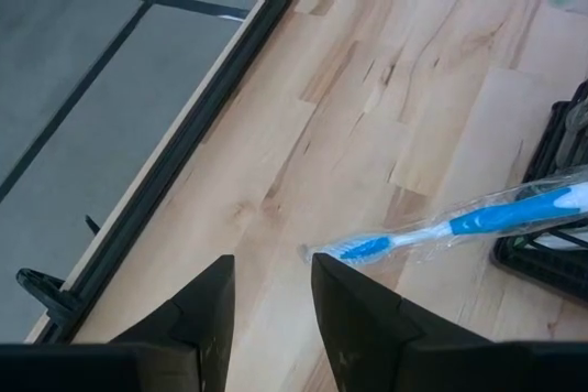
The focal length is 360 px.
fingers to the toothbrush near [567, 202] forward along the tool axis (cm):
6.0
the toothbrush near [567, 202] left/right of gripper:
right
